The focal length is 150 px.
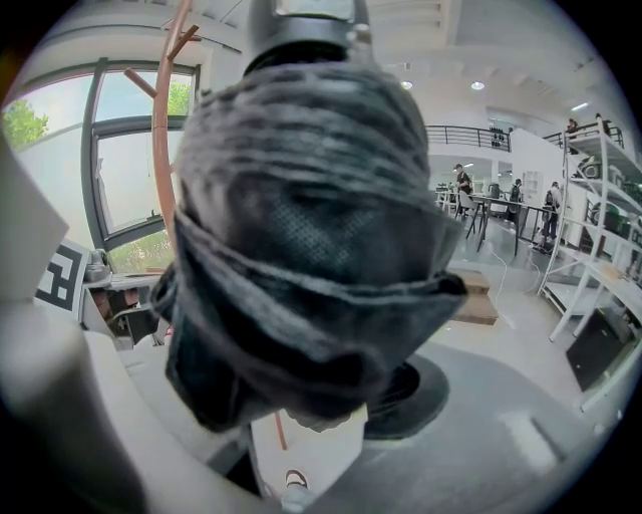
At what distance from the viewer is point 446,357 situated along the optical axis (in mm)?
726

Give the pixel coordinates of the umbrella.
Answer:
(302, 232)

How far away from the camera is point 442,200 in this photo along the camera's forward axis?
3.88 metres
